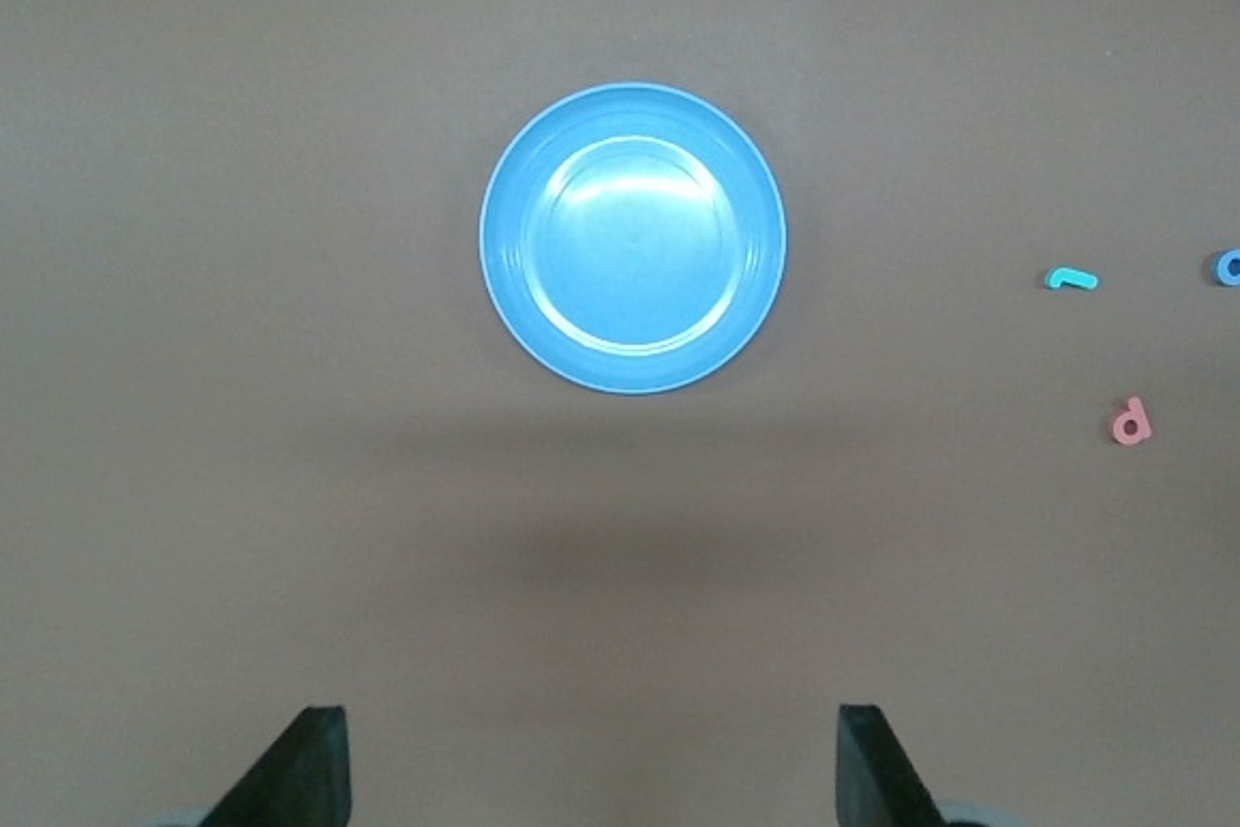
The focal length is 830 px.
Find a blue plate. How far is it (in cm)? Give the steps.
Location: (632, 234)
Edge pixels: (632, 84), (632, 393)
Span in pixels = 393 - 84 = 309 px
True span ≈ 19.8 cm
Depth = focal length · true span / span in pixels = 830 · 19.8 / 309 = 53.2 cm
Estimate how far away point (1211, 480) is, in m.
0.593
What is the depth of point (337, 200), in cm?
55.0
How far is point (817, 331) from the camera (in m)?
0.572
